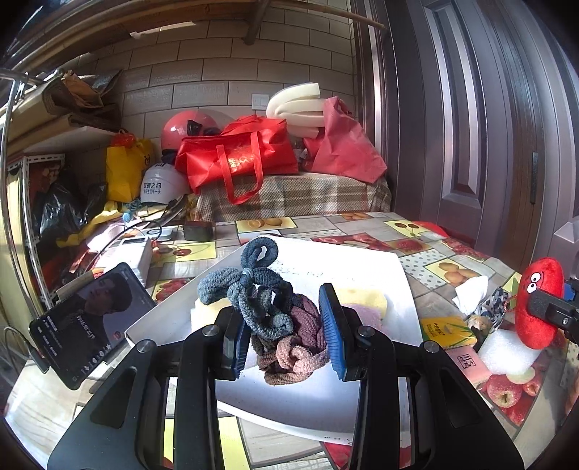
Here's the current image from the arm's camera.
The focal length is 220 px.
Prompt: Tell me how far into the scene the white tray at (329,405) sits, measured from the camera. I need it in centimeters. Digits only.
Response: 13.9

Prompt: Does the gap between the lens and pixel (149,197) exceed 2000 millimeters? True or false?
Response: False.

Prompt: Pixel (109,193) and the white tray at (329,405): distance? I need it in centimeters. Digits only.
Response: 93.0

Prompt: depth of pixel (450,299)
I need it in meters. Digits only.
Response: 0.272

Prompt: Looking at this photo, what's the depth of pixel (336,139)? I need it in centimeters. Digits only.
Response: 73.9

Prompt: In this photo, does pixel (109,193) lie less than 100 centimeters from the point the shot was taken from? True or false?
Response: True.

